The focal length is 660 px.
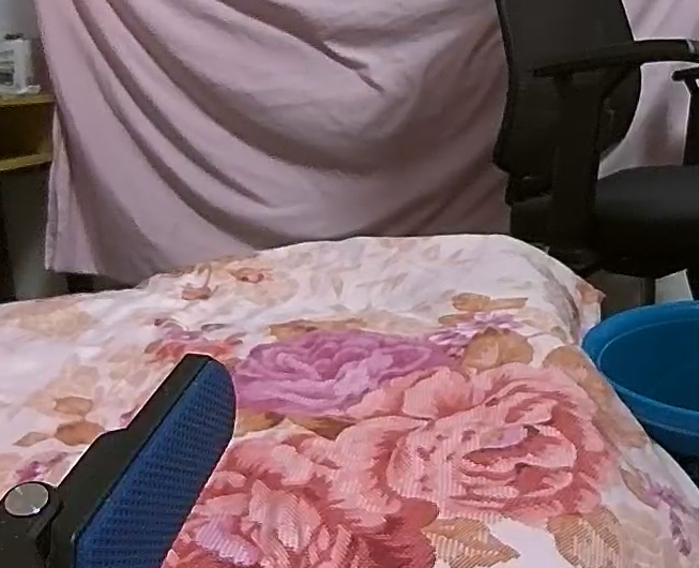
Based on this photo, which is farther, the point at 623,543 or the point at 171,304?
the point at 171,304

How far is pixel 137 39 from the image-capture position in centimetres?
135.3

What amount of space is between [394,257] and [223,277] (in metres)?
0.16

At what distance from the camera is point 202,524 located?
0.834 ft

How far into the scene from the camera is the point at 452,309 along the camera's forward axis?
1.563ft

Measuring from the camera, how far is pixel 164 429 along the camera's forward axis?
3.78 inches

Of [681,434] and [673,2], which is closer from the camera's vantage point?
[681,434]

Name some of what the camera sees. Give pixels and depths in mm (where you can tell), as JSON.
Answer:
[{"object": "black office chair", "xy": [614, 119]}, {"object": "pink sheet", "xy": [400, 12], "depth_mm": 1247}, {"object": "pink floral quilt", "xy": [358, 419], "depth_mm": 333}]

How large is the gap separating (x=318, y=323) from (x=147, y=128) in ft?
3.53

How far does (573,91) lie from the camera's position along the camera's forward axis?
0.75 metres

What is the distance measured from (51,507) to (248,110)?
4.382 feet

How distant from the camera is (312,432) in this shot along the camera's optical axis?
1.040 feet

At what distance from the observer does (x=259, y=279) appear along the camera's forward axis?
60.1cm

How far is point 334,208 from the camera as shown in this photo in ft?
4.50

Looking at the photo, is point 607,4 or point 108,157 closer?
point 607,4

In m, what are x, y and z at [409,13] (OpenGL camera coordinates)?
(0.109, 0.541, -1.245)

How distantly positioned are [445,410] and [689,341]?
35.4 cm

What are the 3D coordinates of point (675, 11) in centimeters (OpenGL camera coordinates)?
(66.6, 55.9, -115.5)
